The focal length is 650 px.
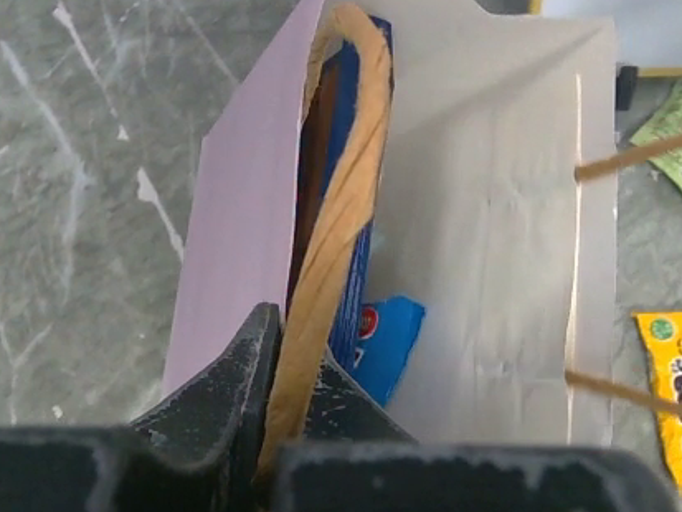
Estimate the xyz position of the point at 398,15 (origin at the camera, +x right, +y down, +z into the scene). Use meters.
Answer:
(0.017, -0.070, 0.189)

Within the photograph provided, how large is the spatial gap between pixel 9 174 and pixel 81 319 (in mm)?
94

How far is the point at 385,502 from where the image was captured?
0.108 ft

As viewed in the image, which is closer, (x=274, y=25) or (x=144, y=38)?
(x=144, y=38)

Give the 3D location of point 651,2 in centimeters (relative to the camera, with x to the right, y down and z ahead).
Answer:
(21.3, -17.5, 44.7)

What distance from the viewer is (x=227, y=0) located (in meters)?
0.417

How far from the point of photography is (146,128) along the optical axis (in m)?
0.389

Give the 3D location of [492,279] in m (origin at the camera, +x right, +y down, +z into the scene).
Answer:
(0.050, 0.008, 0.217)

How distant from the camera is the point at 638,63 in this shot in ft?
1.513

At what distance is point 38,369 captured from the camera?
35.1 cm

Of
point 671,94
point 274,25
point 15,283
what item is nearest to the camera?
point 15,283

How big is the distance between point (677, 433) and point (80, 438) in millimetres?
479

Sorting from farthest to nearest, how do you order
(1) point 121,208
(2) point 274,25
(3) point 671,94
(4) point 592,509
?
(3) point 671,94 → (2) point 274,25 → (1) point 121,208 → (4) point 592,509

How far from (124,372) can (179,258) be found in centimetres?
7.2

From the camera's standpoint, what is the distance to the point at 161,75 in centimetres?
39.7

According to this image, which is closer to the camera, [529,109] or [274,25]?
[529,109]

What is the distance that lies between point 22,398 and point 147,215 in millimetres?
123

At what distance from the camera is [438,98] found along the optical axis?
0.729ft

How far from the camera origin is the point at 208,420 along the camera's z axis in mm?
81

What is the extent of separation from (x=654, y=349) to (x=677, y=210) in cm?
11.3

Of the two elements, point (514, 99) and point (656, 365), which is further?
point (656, 365)

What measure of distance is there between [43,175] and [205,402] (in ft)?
1.071

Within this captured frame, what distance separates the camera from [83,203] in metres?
0.372
